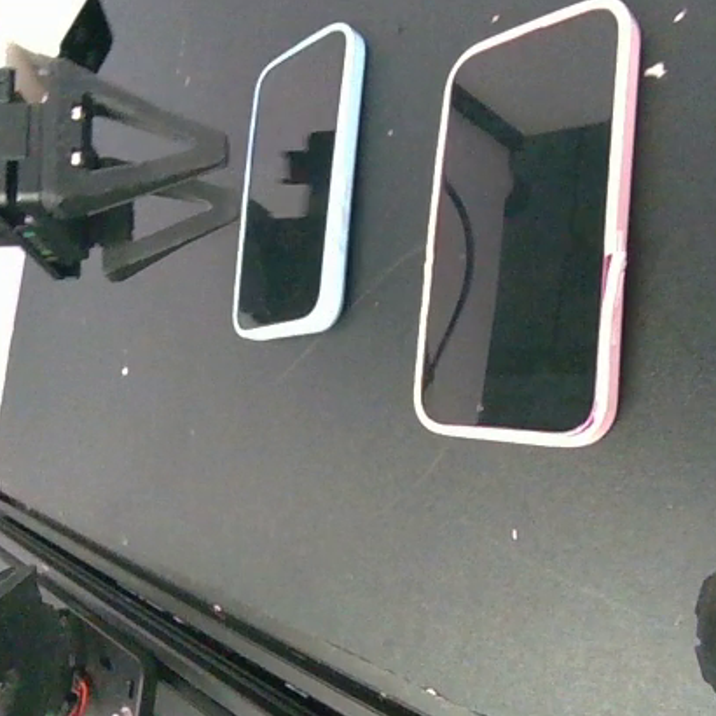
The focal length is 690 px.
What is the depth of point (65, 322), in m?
0.556
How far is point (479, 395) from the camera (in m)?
0.245
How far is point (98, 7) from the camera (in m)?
0.338
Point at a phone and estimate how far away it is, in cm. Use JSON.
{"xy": [517, 353], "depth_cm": 23.5}
